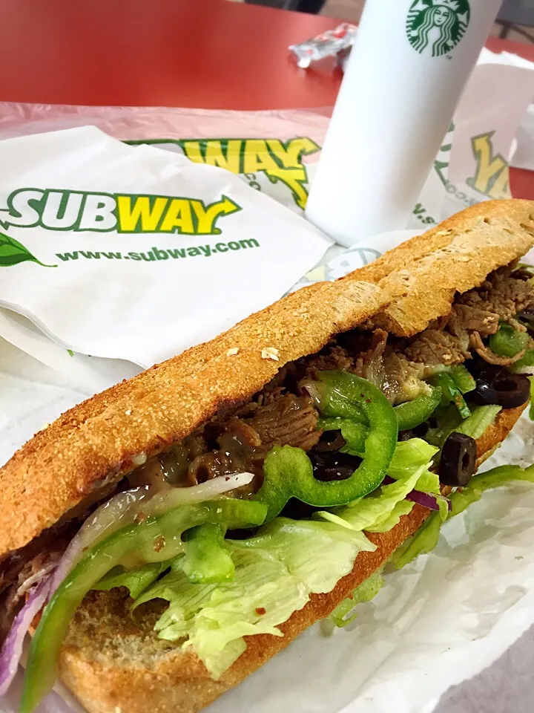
Judging by the image, how wide do you think the sliced beef located at <287, 422> is, in millimetres?
-> 21 mm
How long is it, the black olive slice located at <457, 460>?
(A) 18 mm
(B) 38 mm
(C) 78 mm
(D) 161 mm
-> A
Give the depth of the green bell pepper slice located at <300, 468> relative to the camera.
(A) 398 mm
(B) 249 mm
-> B
